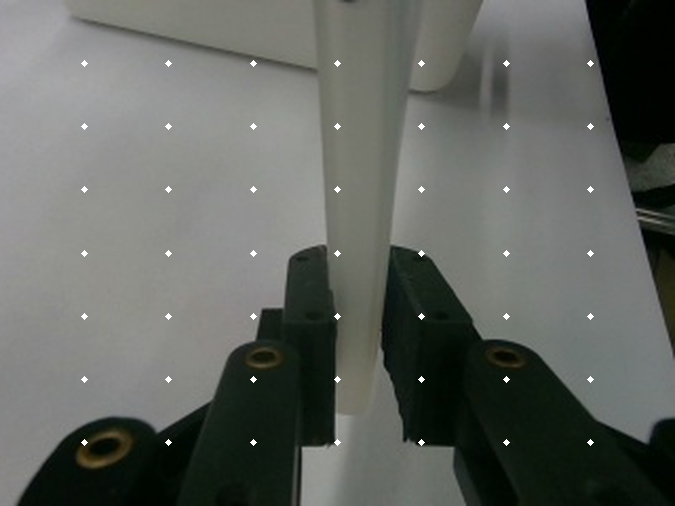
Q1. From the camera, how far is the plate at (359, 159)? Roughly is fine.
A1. 7 cm

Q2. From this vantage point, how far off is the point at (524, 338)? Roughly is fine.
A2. 19 cm

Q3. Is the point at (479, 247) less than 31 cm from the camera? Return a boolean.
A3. true

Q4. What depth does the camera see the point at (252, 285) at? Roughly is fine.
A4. 19 cm

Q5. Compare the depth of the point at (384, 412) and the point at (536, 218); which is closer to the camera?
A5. the point at (384, 412)

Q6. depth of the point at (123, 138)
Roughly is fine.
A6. 24 cm

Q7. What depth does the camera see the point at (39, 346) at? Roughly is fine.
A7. 16 cm

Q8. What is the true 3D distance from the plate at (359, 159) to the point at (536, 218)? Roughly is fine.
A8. 19 cm

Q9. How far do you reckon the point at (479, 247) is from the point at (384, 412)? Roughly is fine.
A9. 9 cm

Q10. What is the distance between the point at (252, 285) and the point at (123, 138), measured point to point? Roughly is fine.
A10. 12 cm

